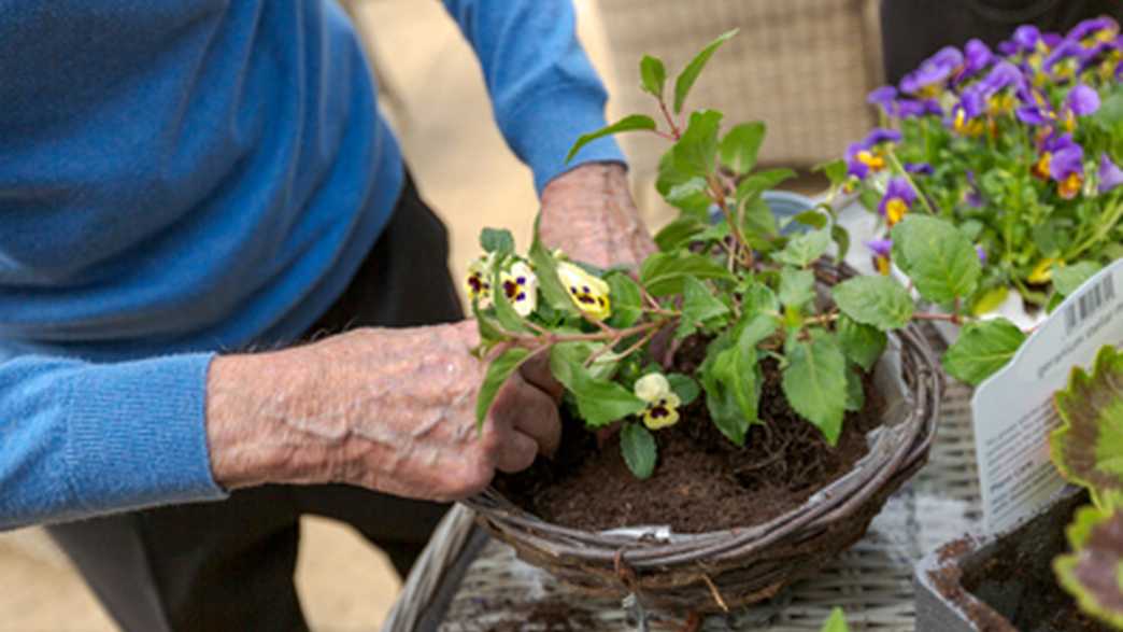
**Question:** please estimate depth for the green leafy plant at (x=714, y=294)
I need it in centimetres.
**Answer:** approximately 79.5 cm

**Question:** Work out how far the spot at (x=413, y=222) is from the green leafy plant at (x=714, y=294). I need it in centimetres.
**Answer:** approximately 41.8 cm

**Question:** What distance separates the wicker basket planter from the camera, in centimetres?
**Answer:** approximately 70.4 cm

